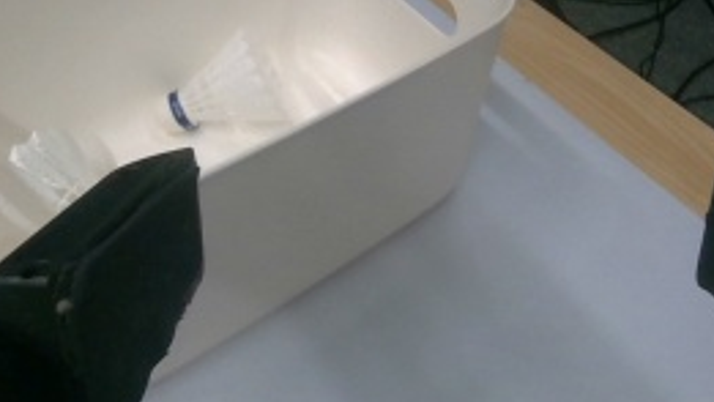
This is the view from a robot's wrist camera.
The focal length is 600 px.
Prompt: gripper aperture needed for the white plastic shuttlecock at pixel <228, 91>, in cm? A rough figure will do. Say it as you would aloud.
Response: Six centimetres

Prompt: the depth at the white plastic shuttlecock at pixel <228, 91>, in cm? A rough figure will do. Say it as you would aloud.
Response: Forty-one centimetres

